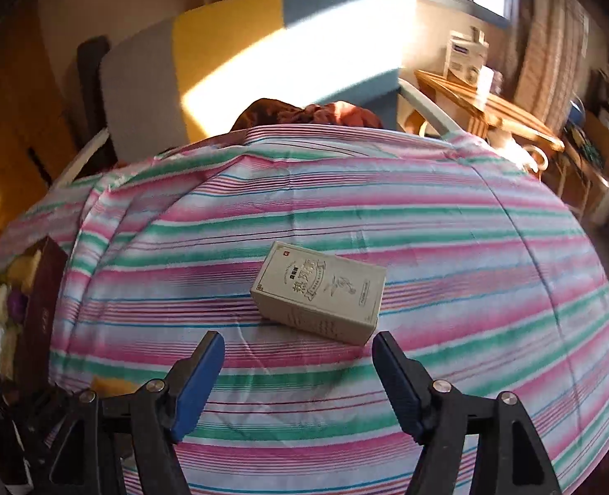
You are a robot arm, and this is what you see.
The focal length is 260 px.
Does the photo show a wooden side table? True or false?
True.
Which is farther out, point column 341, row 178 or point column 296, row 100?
Point column 296, row 100.
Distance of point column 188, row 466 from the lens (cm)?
13.3 centimeters.
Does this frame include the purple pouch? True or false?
False.
